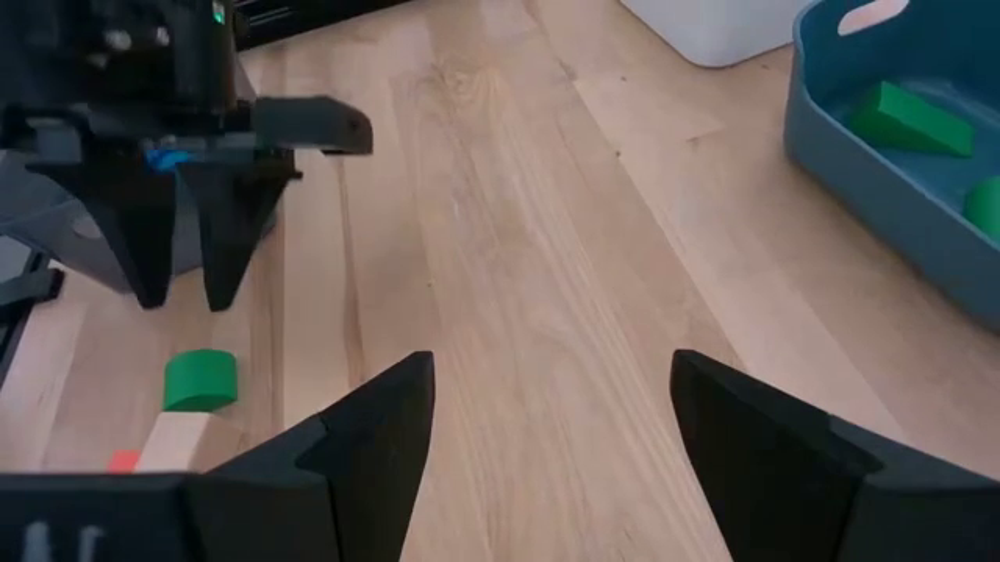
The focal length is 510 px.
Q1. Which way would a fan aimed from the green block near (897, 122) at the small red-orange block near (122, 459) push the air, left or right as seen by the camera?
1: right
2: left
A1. 2

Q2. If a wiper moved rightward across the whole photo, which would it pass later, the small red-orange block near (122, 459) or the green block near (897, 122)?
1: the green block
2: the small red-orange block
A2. 1

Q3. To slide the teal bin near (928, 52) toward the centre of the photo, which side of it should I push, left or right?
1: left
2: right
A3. 2

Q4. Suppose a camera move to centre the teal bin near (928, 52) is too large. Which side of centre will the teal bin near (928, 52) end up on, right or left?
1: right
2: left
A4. 2

